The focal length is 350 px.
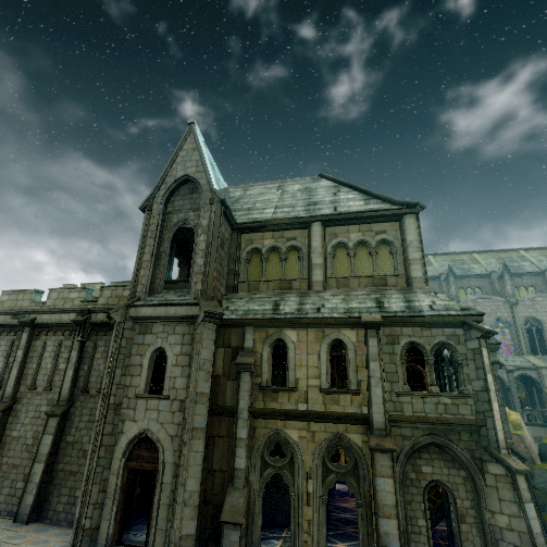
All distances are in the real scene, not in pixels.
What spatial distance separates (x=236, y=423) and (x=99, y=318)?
31.1 feet

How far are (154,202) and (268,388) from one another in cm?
1052

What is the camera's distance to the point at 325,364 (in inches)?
531

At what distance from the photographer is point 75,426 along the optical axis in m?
15.6

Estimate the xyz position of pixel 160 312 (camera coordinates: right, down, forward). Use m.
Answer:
(-4.83, 1.66, 14.41)

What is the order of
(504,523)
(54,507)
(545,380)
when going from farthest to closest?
(545,380) > (54,507) > (504,523)

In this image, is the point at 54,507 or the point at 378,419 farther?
the point at 54,507

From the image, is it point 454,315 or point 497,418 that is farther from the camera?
point 454,315

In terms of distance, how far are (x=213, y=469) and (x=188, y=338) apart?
4970 millimetres

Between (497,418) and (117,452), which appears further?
(117,452)

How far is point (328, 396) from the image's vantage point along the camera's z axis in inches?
515

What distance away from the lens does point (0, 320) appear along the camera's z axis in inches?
736

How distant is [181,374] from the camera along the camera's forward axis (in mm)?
13480

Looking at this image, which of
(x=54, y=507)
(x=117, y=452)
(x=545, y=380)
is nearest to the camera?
(x=117, y=452)

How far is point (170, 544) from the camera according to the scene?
36.6 ft

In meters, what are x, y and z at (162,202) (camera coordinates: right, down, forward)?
(-5.58, -3.53, 17.08)

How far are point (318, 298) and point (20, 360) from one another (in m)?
15.8

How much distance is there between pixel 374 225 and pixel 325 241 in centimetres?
241

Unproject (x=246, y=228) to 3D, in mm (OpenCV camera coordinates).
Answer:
(-1470, -2323, 18124)

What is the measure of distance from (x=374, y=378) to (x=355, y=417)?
59.5 inches

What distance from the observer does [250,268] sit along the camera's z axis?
113 feet

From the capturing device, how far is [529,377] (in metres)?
37.9

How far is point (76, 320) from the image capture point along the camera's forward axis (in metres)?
17.2
